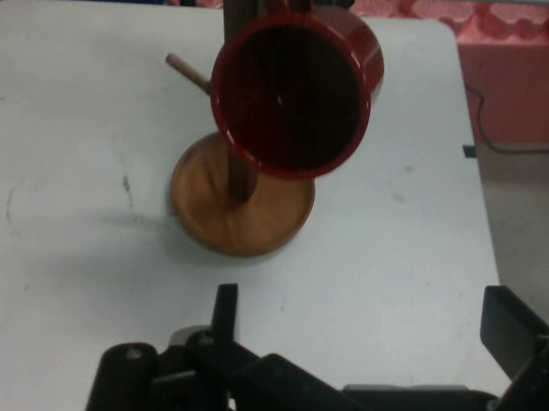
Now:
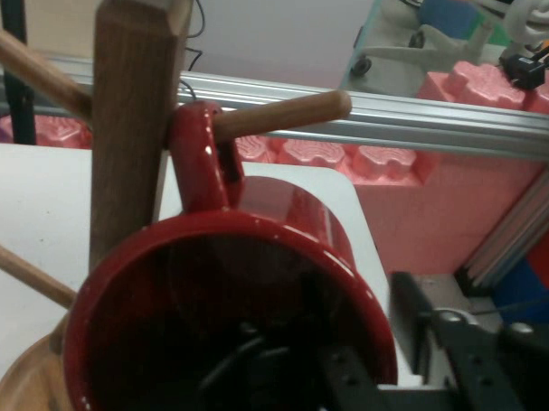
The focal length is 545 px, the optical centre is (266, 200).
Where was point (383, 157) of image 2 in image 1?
[515, 16]
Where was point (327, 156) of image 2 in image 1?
[455, 16]
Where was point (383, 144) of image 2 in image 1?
[507, 1]
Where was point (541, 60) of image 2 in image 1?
out of view
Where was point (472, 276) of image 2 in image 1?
out of view
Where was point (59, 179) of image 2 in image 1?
[212, 32]
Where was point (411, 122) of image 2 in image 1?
out of view
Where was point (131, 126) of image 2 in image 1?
out of view
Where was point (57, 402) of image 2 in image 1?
[212, 175]
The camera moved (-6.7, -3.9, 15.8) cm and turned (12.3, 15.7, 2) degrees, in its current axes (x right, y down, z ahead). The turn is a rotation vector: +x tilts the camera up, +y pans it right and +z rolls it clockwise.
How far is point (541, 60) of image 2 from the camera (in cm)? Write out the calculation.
Match in image 1: out of view, so can't triangulate
Estimated depth ≈ 112.6 cm
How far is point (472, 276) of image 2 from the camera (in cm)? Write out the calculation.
Match in image 1: out of view, so can't triangulate
Estimated depth ≈ 132.0 cm
